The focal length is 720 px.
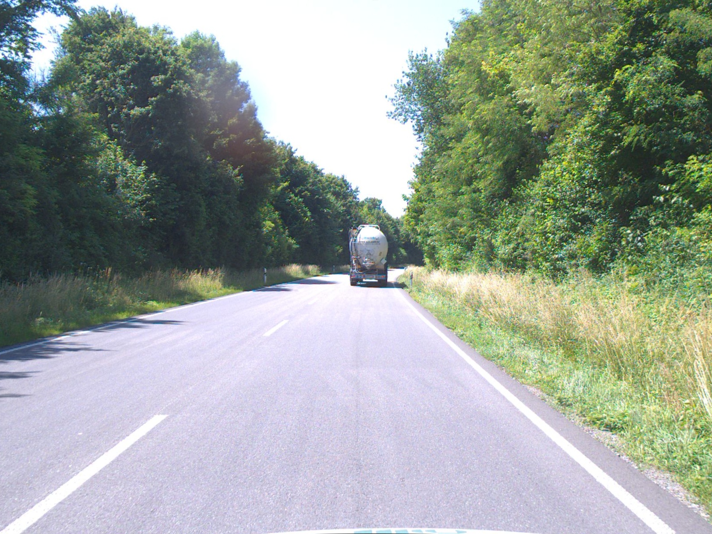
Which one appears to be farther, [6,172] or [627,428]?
[6,172]

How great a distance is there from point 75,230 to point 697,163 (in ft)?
78.8

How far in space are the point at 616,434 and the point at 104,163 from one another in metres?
31.1

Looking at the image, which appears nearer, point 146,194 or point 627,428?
point 627,428

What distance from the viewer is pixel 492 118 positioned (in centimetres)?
2729

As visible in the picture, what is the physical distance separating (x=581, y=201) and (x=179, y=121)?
25675mm

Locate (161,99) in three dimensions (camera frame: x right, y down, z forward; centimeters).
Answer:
(-1026, -843, 3808)

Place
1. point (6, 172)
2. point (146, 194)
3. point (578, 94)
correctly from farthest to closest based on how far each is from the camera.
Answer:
point (146, 194)
point (6, 172)
point (578, 94)

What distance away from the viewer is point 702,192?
49.8 feet

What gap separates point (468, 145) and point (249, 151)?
83.5 ft

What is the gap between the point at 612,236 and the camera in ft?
59.8

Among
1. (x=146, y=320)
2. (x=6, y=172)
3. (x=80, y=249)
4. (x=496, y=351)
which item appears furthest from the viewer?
(x=80, y=249)

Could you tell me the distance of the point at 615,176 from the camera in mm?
18742

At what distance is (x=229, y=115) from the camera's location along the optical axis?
174 feet

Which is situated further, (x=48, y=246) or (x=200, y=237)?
(x=200, y=237)

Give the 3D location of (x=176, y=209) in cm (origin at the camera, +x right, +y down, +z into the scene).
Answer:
(-1047, -321, 4217)

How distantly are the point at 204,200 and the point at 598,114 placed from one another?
31.6 metres

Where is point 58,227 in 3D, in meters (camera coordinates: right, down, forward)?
(-11.55, -1.46, 28.12)

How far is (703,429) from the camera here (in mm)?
6393

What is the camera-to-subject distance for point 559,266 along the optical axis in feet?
68.1

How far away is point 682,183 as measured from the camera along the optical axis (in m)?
16.0

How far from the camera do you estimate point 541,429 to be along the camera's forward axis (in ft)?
22.2

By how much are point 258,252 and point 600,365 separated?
5320 centimetres
